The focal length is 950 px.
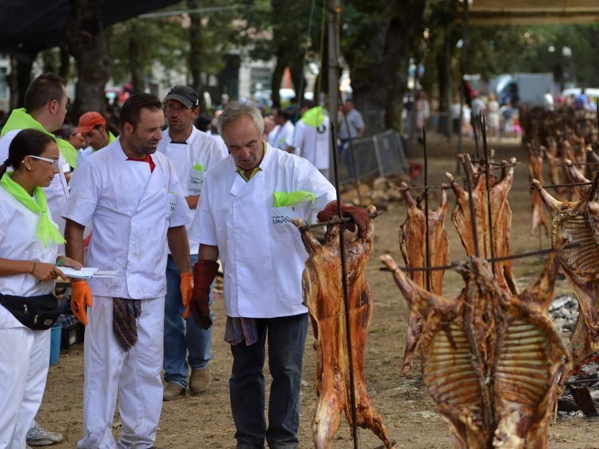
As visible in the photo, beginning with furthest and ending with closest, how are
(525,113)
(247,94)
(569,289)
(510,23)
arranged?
1. (247,94)
2. (525,113)
3. (510,23)
4. (569,289)

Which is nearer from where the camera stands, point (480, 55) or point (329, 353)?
point (329, 353)

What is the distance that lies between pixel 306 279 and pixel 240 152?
33.4 inches

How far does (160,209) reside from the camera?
5839 mm

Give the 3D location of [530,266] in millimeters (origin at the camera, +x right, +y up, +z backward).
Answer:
(3215, -581, -13207)

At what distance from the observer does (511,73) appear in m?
62.4

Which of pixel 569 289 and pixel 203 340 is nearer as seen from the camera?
pixel 203 340

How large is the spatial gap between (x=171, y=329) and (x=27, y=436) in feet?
4.46

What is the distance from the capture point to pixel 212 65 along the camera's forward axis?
144 feet

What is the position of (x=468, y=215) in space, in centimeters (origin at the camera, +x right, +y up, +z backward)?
(130, 7, -728)

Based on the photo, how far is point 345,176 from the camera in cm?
2094

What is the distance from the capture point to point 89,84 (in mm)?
15887

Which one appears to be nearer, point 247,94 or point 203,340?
point 203,340

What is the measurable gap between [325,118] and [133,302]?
35.8 ft

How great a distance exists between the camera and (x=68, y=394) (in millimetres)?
7572

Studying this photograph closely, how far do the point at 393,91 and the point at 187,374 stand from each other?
2116cm

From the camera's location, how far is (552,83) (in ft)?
202

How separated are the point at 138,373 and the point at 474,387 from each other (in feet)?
8.17

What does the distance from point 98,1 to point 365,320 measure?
1161 centimetres

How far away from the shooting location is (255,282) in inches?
212

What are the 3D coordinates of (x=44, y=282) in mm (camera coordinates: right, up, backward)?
(-1410, -321, -5252)

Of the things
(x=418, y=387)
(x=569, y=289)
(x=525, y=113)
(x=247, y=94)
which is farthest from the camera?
(x=247, y=94)

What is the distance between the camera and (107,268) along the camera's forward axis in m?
5.70
